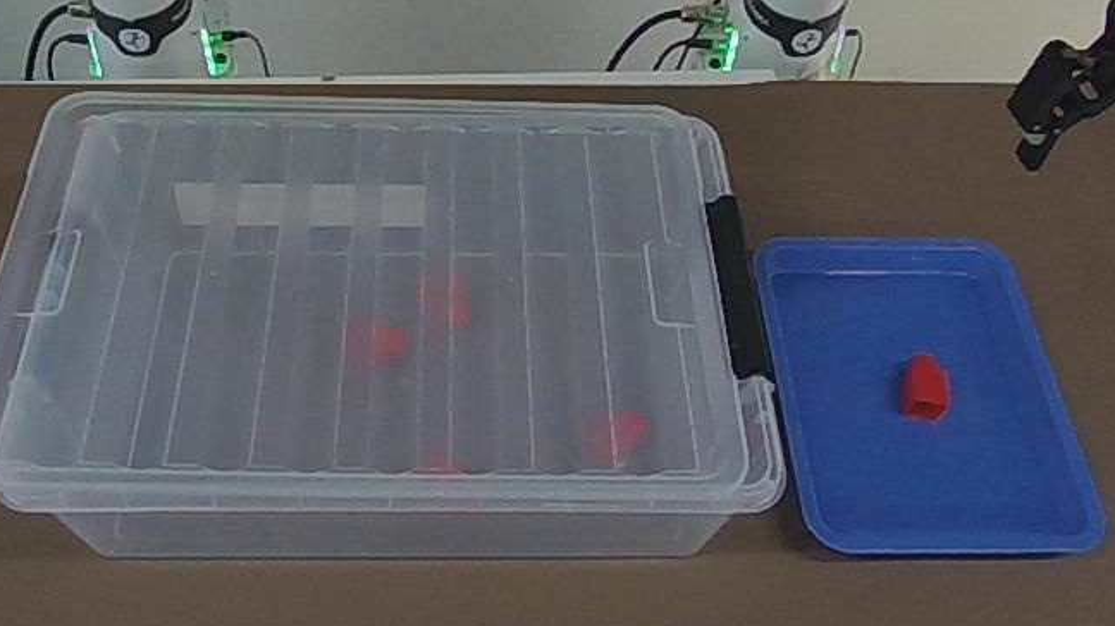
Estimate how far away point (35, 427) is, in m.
0.776
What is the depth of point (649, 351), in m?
0.831
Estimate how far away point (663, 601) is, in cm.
89.1
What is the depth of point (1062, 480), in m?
0.946
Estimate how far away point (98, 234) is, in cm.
88.3
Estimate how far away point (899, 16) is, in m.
2.007
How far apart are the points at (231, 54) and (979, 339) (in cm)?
96.8
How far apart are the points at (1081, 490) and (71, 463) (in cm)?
84.5
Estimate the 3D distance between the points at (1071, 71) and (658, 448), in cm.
37.0
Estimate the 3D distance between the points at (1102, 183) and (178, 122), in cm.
99.6
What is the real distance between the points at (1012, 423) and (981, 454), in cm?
5.0
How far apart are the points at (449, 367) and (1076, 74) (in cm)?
46.9
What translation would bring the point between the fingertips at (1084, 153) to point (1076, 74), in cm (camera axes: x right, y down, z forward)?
-5.9, -3.9, -9.2
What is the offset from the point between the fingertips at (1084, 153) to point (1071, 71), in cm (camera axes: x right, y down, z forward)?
-6.3, -4.1, -9.3
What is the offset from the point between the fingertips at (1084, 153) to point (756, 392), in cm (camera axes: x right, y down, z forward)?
-22.5, 17.7, 4.6
